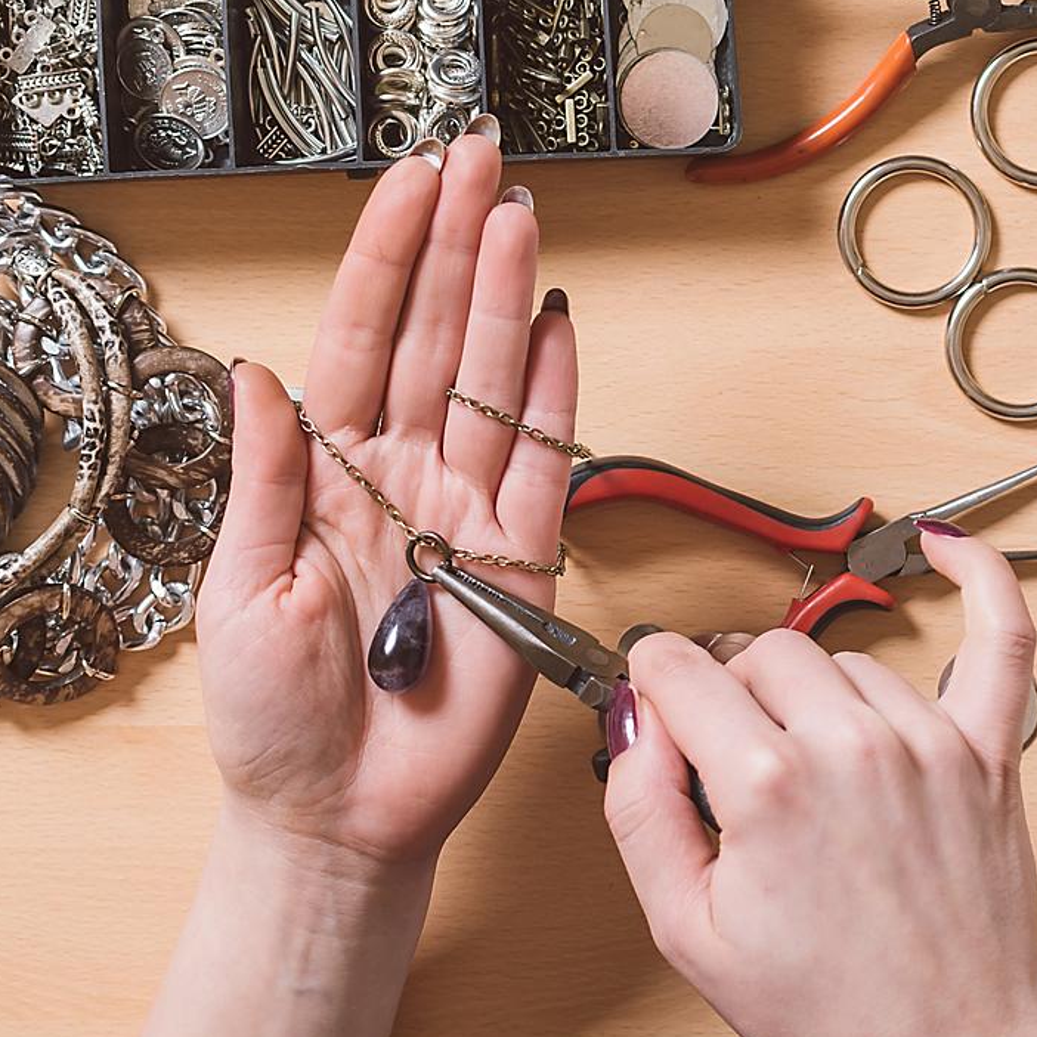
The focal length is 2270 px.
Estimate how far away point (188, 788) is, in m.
0.59
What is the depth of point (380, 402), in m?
0.56
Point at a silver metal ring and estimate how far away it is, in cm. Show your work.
Location: (860, 213)
Endpoints: (848, 189), (980, 272)
Span in pixels = sqrt((980 - 848)**2 + (272 - 189)**2) = 156 px
Physical span ~ 4.1 cm
Depth = focal length * physical span / span in pixels = 2270 * 4.1 / 156 = 59.7 cm
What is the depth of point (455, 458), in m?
0.56
